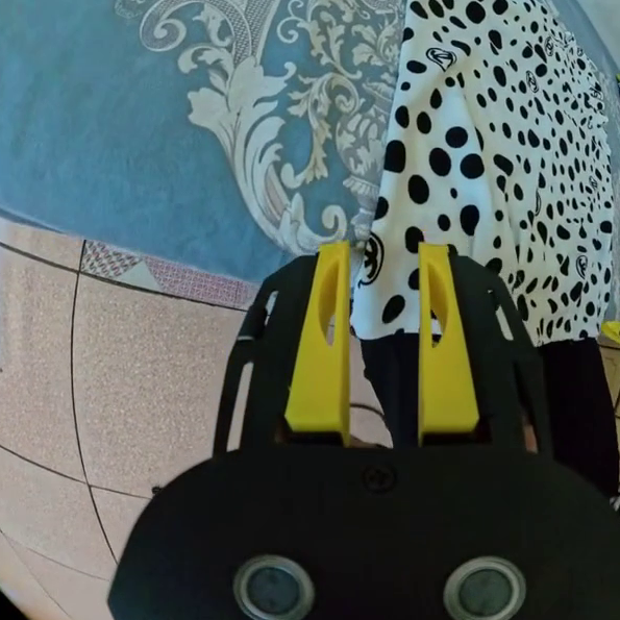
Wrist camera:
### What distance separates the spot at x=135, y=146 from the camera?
18.0 centimetres.

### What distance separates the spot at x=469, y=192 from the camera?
25.6 centimetres.

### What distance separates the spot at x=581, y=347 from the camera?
38.4 centimetres.

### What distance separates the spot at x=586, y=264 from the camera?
36.0 centimetres.

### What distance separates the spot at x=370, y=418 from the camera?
108.5 centimetres.

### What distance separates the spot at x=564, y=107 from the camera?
33.3 centimetres.

